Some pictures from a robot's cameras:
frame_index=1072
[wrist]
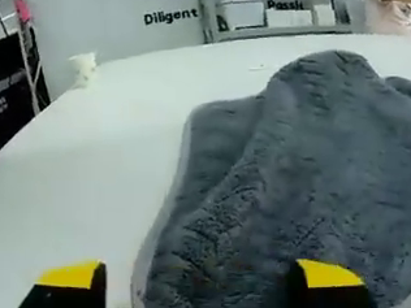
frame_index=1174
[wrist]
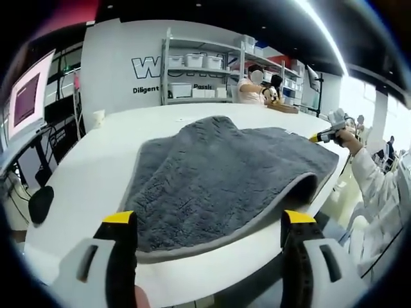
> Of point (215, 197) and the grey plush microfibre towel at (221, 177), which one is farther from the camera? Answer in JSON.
{"estimate": "grey plush microfibre towel at (221, 177)"}
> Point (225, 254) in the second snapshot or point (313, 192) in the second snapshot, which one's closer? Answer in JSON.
{"estimate": "point (225, 254) in the second snapshot"}
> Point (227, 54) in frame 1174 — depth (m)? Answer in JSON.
{"estimate_m": 2.65}
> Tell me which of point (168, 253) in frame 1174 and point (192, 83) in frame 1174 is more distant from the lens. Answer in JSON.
{"estimate": "point (192, 83) in frame 1174"}
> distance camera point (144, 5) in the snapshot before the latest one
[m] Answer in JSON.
{"estimate_m": 2.38}
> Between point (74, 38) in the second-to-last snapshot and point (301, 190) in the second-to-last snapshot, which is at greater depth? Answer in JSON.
{"estimate": "point (74, 38) in the second-to-last snapshot"}
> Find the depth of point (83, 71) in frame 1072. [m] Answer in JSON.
{"estimate_m": 0.63}
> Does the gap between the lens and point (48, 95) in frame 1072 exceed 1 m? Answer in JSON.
{"estimate": true}
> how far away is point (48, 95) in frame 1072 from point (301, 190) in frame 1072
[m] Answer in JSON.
{"estimate_m": 2.78}
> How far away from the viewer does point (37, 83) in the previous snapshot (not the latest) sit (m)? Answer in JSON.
{"estimate_m": 2.21}
